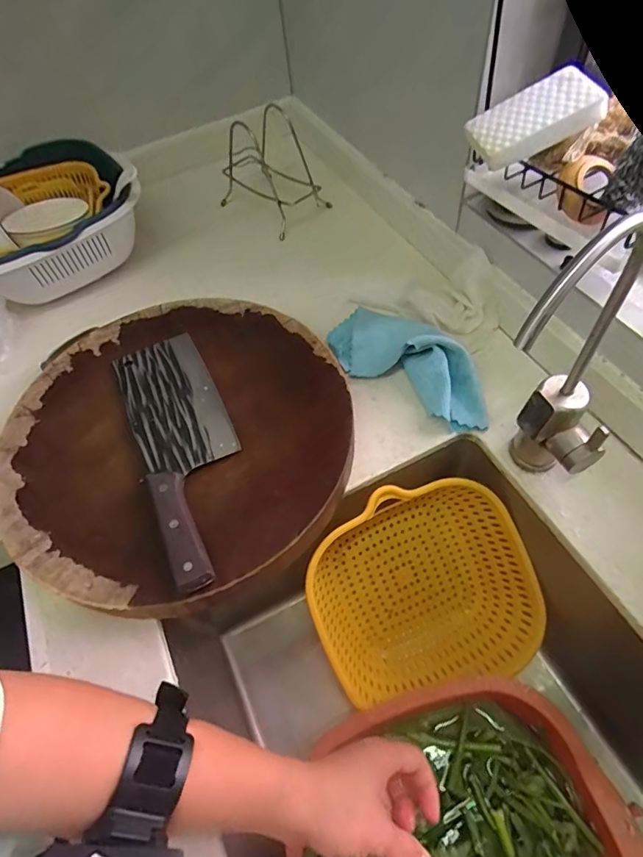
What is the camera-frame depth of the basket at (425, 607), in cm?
53.4
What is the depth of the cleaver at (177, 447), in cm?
46.0
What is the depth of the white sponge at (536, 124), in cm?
41.2
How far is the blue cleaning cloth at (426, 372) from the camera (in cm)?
52.2
